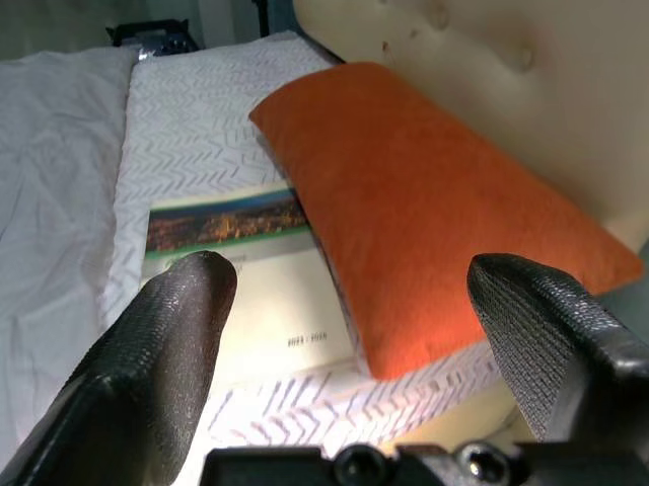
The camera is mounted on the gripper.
Please report the distance between the lens and the spot at pixel (171, 324). No need to be exact. 7 cm.
depth of the spot at pixel (30, 182) relative to the spot at pixel (431, 117), how much more
No need to be exact. 8 cm.
From where the camera sits, does the spot at pixel (286, 371) lie nearer than the spot at pixel (232, 221)? Yes.
Please tell me the depth of the spot at pixel (471, 180) as seen from the camera. No need to be exact. 38 cm.
Could you work out the distance between the spot at pixel (431, 117) and the spot at pixel (30, 182)? No need to be exact. 52 cm.
Report the point-to-point distance between the spot at pixel (232, 221) and the spot at pixel (471, 180). No need to be exact. 29 cm.
